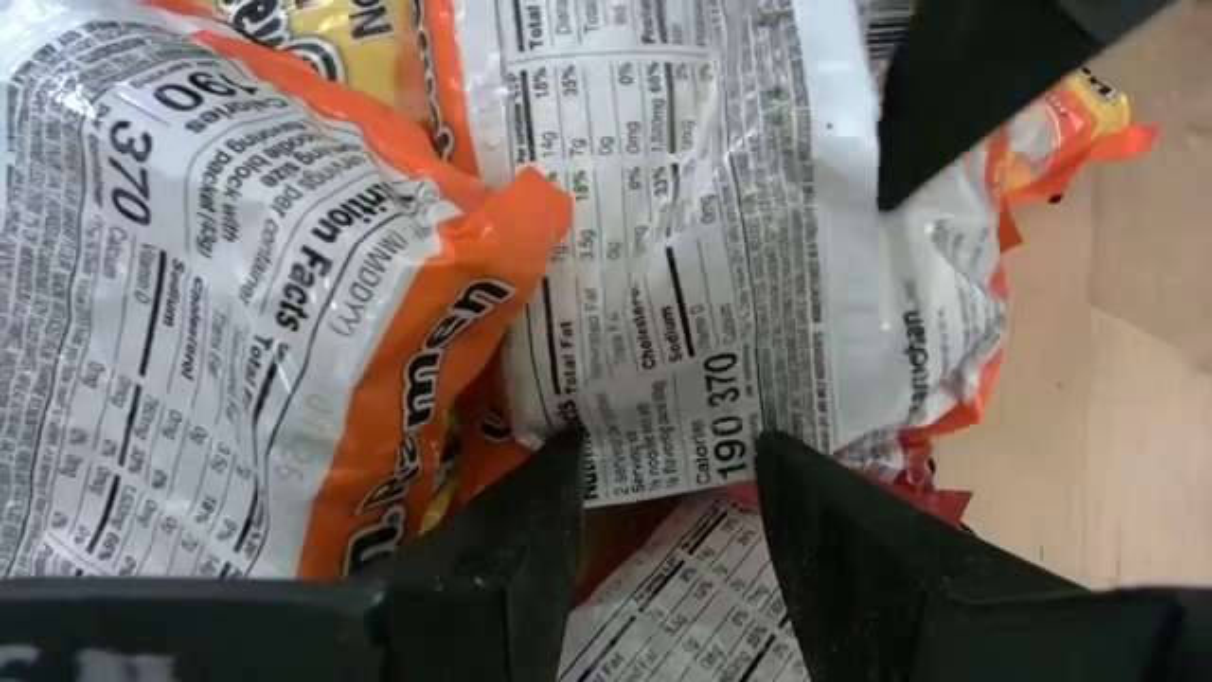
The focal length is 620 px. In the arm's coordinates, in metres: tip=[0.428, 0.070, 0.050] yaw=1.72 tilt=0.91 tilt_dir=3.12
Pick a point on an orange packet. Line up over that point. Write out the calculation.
Orange packet: pixel (737, 283)
Where the gripper would land: (660, 463)
Error right in the image: about 0.008 m
Error up in the image: about 0.025 m
Image right, in the arm's axes = (cos(yaw), sin(yaw)) = (cos(1.72), sin(1.72)) = (-0.149, 0.989)
Image up, in the arm's axes = (-sin(yaw), cos(yaw)) = (-0.989, -0.149)
Move = error right * image right + error up * image up = 0.008 * (-0.149, 0.989) + 0.025 * (-0.989, -0.149) = (-0.026, 0.004) m
Target = tip + move = (0.428, 0.070) + (-0.026, 0.004) = (0.402, 0.074) m
Distance to move = sqrt((-0.026)^2 + 0.004^2) = 0.026 m
Lined up before the move (within 0.02 m)? 0.026 >= 0.02, so no
